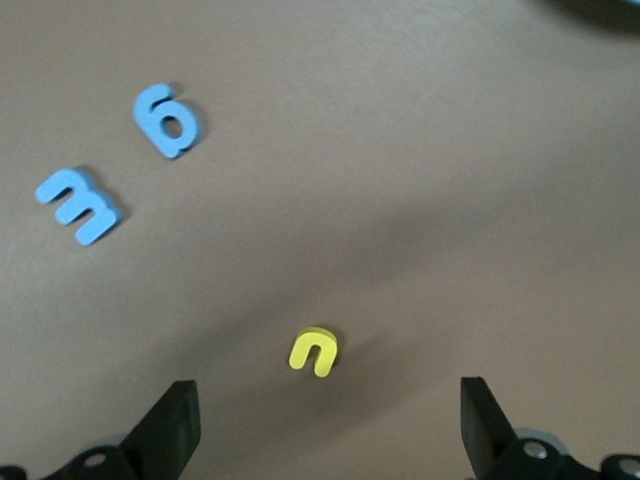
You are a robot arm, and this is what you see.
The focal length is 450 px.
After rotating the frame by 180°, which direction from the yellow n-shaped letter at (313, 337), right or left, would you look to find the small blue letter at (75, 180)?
right
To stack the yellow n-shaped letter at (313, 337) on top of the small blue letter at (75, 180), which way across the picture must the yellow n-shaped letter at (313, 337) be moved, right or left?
left
